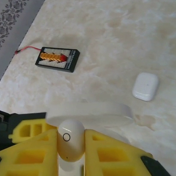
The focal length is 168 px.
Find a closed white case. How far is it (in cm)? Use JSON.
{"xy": [145, 86], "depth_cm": 34.7}
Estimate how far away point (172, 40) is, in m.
0.375
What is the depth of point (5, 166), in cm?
5.8
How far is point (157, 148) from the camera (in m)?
0.313
